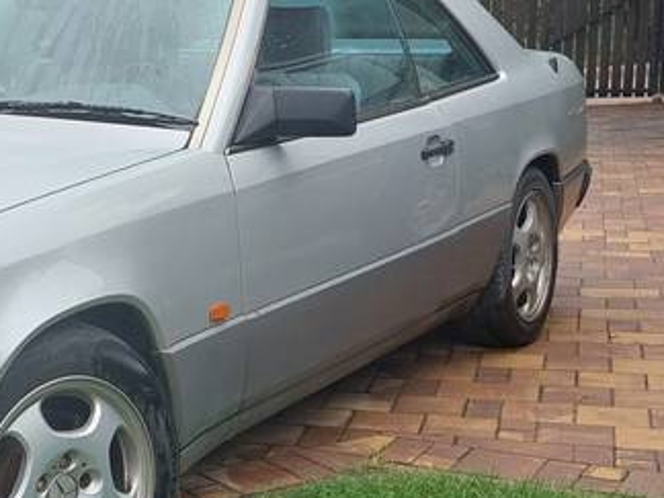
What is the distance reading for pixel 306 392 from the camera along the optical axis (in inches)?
168

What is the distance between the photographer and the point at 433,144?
4.76 m

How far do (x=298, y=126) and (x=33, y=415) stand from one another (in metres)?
1.08

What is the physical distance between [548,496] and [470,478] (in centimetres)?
24

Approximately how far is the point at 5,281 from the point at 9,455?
1.18 feet

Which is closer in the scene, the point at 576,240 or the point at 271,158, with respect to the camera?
the point at 271,158

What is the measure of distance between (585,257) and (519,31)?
443 inches

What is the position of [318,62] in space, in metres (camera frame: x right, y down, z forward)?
(-0.04, -0.52, 4.43)

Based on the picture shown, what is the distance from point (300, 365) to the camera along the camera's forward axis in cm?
409

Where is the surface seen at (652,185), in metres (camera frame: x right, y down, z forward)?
(2.07, -0.41, 10.63)

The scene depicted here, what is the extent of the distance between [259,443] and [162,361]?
1.20 m

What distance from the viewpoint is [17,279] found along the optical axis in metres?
2.98

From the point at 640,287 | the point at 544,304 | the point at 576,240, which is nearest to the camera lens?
the point at 544,304

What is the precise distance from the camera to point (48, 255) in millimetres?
3085

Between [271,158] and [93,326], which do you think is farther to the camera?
[271,158]

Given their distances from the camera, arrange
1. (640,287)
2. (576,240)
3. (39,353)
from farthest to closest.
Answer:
(576,240)
(640,287)
(39,353)

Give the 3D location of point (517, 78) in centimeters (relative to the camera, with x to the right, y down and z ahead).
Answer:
(64, -59, 562)

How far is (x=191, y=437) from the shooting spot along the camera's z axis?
3617 mm

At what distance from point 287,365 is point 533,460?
86 cm

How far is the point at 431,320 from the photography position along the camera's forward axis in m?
4.99

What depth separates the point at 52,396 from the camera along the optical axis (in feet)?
10.2

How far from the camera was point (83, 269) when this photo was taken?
125 inches

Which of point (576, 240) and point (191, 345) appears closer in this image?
point (191, 345)
